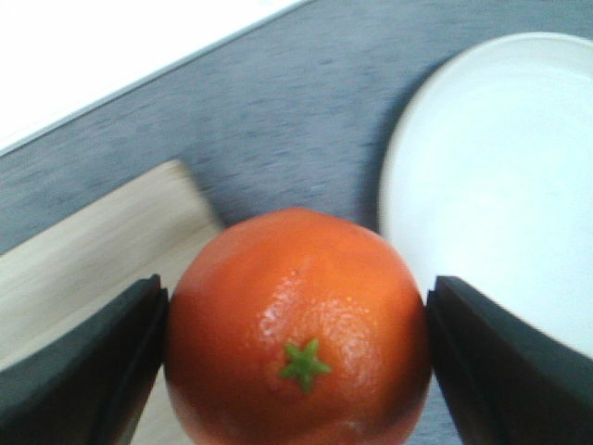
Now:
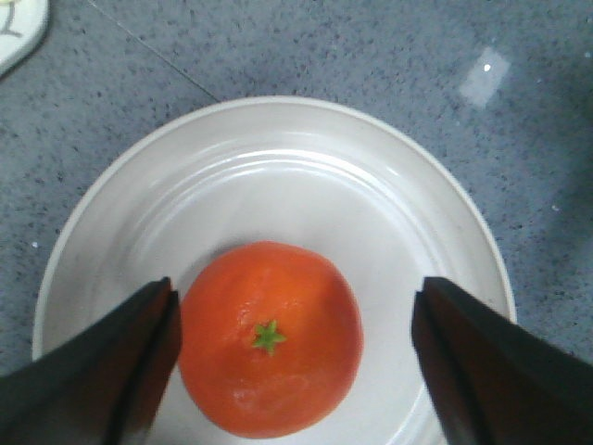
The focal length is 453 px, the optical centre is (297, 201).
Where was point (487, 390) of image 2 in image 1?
on the gripper
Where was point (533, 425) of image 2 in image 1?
on the gripper
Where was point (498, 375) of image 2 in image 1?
on the gripper
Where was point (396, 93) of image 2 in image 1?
out of view
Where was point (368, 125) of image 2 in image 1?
out of view
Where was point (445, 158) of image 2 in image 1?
out of view
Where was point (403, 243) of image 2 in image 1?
out of view
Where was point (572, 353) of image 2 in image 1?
out of view
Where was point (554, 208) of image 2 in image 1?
out of view
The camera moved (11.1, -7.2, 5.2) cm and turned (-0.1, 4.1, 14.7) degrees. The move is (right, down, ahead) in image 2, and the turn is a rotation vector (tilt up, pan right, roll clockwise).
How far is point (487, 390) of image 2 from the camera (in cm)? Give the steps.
Match in image 1: it moves with the camera, so can't triangulate
Depth by eye ≈ 8.3 cm
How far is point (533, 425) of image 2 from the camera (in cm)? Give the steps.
Match in image 1: it moves with the camera, so can't triangulate
Depth by eye ≈ 7.0 cm
